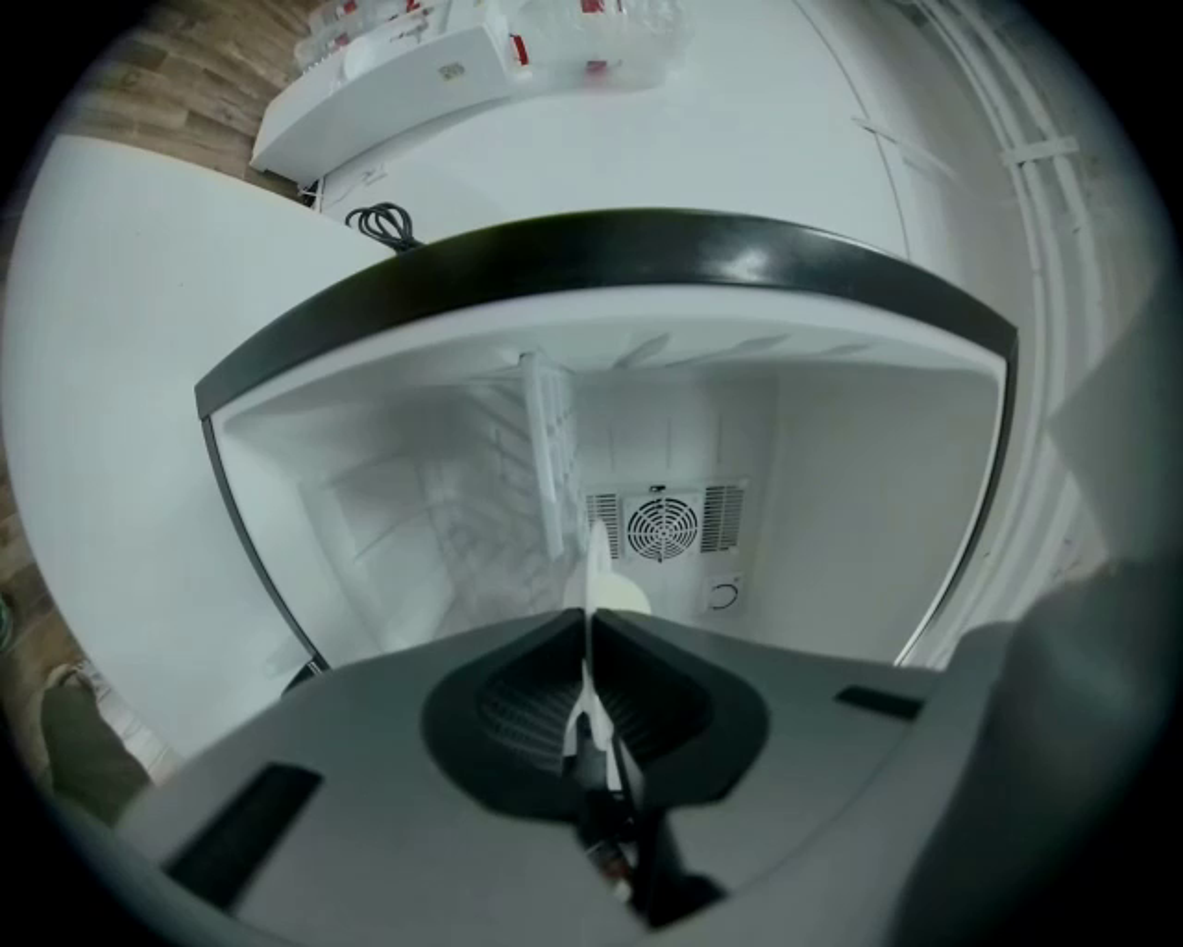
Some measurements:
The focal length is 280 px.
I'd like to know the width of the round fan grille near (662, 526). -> About 8.1 centimetres
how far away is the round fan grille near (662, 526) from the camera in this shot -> About 29.6 centimetres
